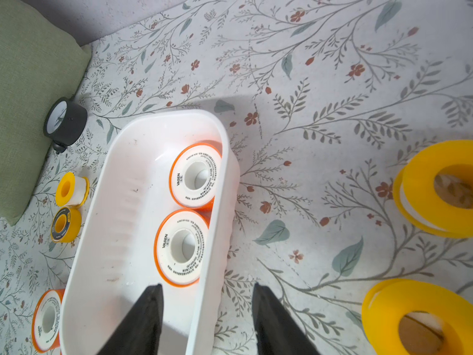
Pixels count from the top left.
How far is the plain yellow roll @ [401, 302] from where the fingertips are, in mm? The plain yellow roll @ [401, 302] is 127 mm away.
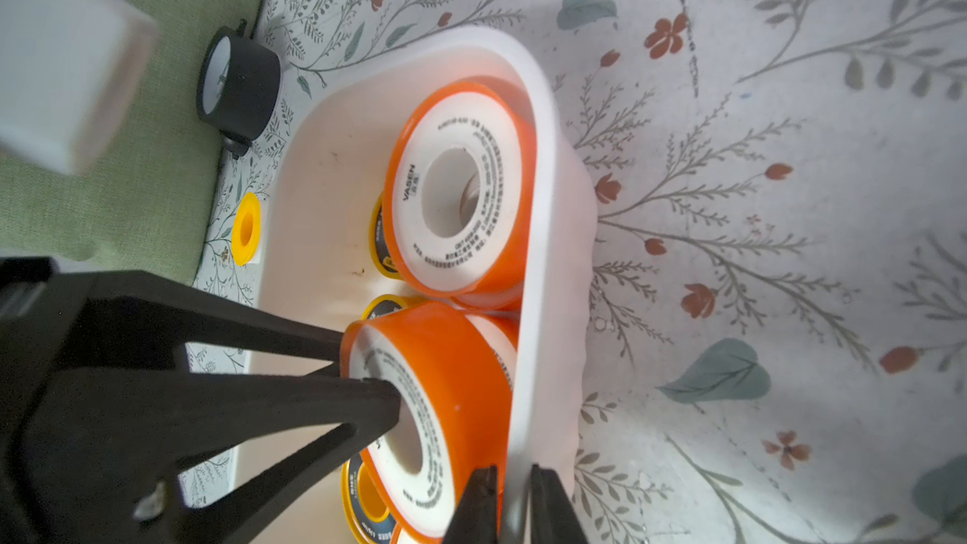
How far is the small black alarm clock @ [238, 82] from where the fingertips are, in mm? The small black alarm clock @ [238, 82] is 408 mm away.
